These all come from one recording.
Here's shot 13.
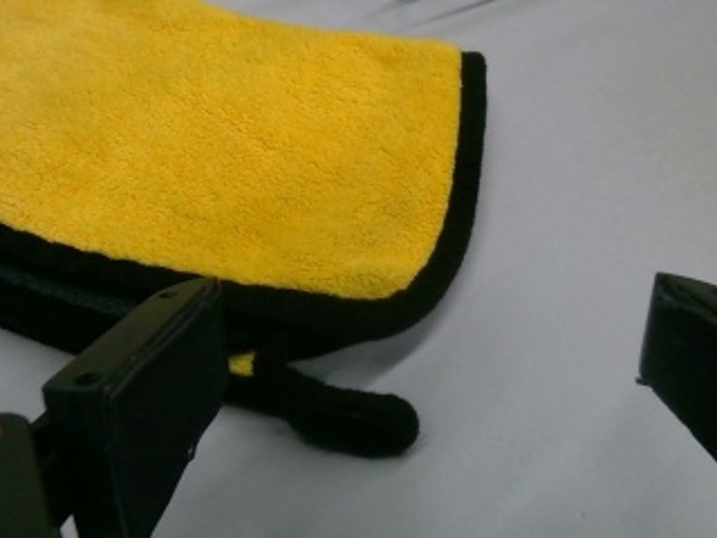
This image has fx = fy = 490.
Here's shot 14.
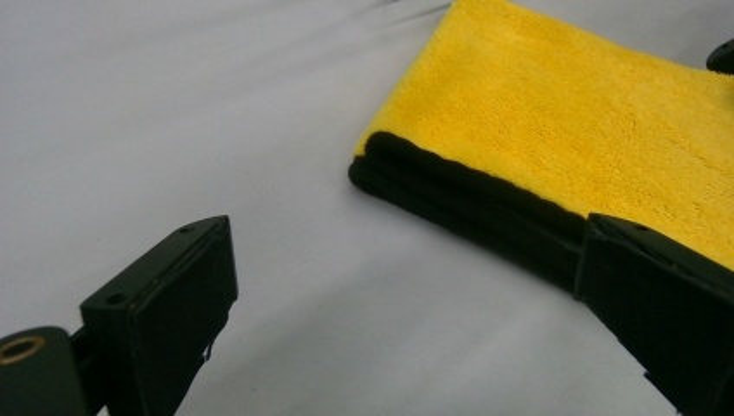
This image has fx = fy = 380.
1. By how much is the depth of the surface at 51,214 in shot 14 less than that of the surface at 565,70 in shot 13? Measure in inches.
3.4
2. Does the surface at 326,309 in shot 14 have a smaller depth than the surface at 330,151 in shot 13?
yes
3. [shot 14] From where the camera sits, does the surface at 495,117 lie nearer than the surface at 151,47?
yes
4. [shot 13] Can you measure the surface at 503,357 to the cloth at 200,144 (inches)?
4.8
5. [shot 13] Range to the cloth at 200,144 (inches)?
6.6
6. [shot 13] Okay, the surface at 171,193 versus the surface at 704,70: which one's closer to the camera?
surface at 171,193
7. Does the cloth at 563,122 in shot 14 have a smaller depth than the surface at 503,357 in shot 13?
no
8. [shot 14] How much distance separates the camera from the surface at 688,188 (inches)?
6.4
